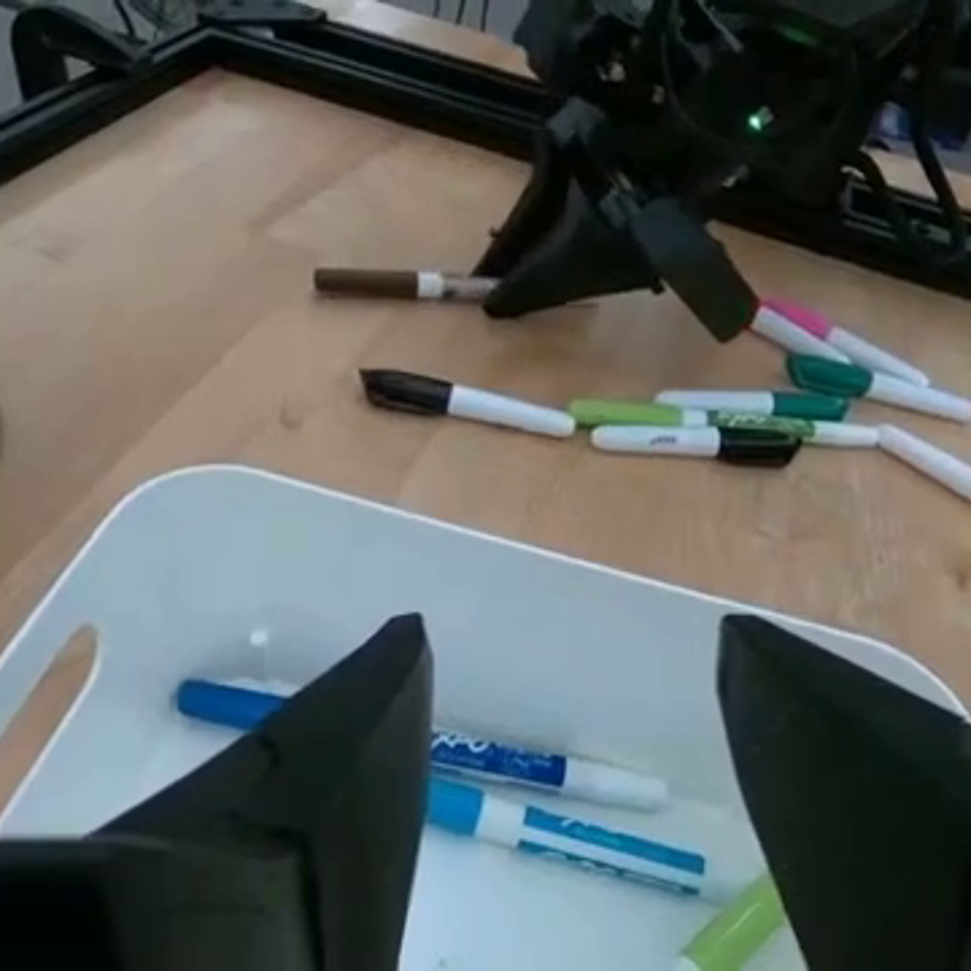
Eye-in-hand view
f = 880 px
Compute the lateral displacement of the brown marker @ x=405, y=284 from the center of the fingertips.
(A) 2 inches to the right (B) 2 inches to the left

B

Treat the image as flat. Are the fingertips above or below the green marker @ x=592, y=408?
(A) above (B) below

B

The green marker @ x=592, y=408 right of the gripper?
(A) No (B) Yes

B

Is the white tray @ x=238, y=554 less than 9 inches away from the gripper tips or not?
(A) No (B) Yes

B

